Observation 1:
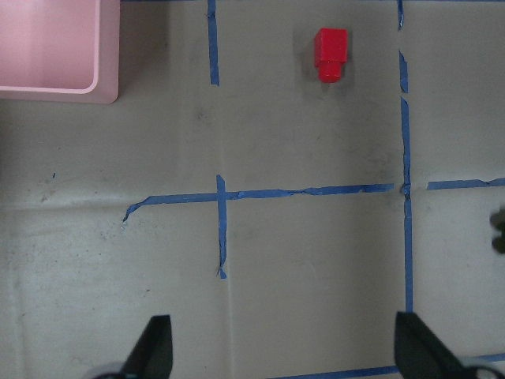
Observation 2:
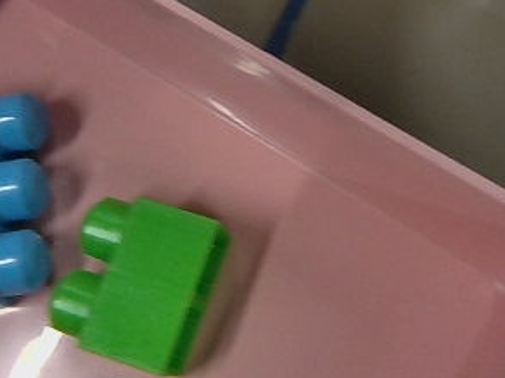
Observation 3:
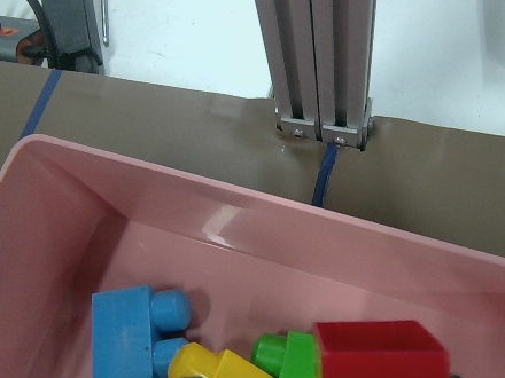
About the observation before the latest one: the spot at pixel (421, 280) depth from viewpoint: 342 mm
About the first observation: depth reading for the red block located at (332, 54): 422 mm
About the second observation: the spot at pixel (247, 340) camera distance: 351 mm
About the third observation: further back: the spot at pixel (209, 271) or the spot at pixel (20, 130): The spot at pixel (20, 130)
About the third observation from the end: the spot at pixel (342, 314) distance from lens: 474 mm
